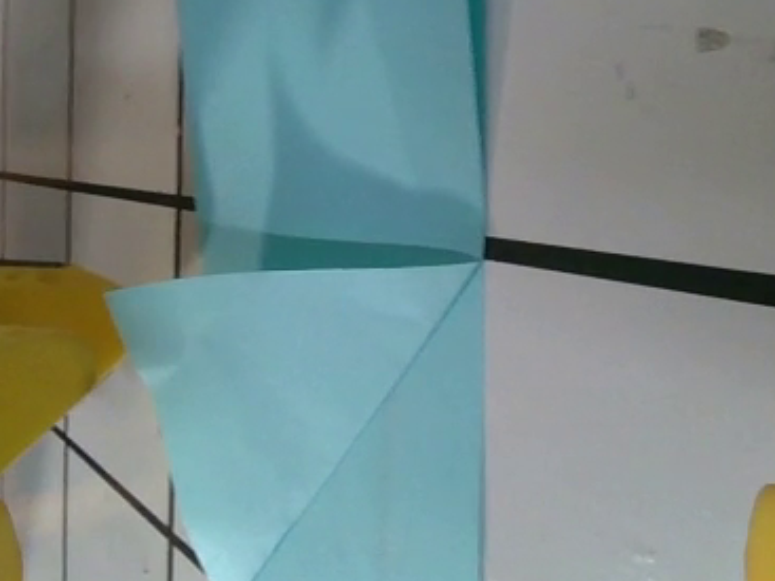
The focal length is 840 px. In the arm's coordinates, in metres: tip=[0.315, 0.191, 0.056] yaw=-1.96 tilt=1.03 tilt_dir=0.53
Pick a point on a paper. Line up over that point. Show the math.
Paper: pixel (313, 372)
Going straight down, the gripper lands at: (627, 477)
Gap right in the picture ≈ -0.081 m
Gap up in the picture ≈ 0.010 m
Picture right, in the arm's axes = (cos(yaw), sin(yaw)) = (cos(-1.96), sin(-1.96)) = (-0.379, -0.925)
Picture up, in the arm's axes = (-sin(yaw), cos(yaw)) = (0.925, -0.379)
Move = gap right × picture right + gap up × picture up = -0.081 × (-0.379, -0.925) + 0.010 × (0.925, -0.379) = (0.040, 0.071) m
New position = tip + move = (0.315, 0.191) + (0.040, 0.071) = (0.355, 0.262) m
Length of the move = √(0.040² + 0.071²) = 0.081 m
Lined up before moving (within 0.02 m)? 0.081 ≥ 0.02, so no
